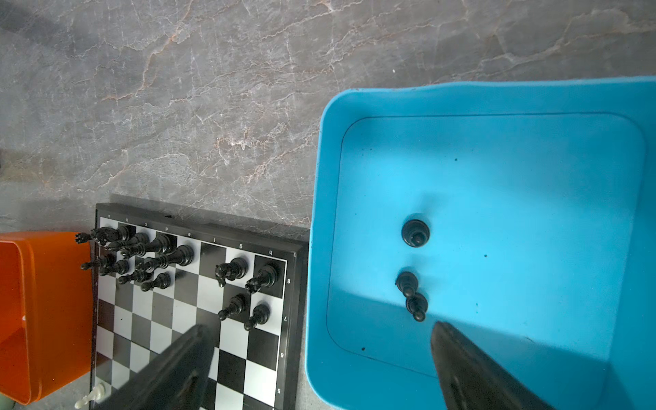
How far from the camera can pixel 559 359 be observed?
0.493ft

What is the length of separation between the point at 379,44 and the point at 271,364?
27.2 centimetres

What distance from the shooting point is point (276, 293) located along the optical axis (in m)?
0.202

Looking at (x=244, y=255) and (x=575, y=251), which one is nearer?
(x=575, y=251)

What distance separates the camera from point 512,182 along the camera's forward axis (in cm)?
15.6

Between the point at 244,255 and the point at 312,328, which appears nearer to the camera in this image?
the point at 312,328

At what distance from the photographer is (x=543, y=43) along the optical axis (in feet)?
0.496

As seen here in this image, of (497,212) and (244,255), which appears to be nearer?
(497,212)

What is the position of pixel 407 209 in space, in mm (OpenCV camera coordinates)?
(67, 4, 178)

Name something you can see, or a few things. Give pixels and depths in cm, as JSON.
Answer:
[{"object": "blue tray", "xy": [497, 103], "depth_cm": 13.6}]

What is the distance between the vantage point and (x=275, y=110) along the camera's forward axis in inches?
8.52

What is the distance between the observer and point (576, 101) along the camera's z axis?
12.3 cm

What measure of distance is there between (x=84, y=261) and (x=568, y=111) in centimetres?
51.3

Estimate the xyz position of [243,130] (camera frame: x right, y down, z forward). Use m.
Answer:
(-0.077, -0.069, 0.228)

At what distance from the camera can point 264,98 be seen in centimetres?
22.0

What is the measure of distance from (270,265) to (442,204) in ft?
0.485

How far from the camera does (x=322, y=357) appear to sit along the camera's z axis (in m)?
0.169

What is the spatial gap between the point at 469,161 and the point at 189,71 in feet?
0.929
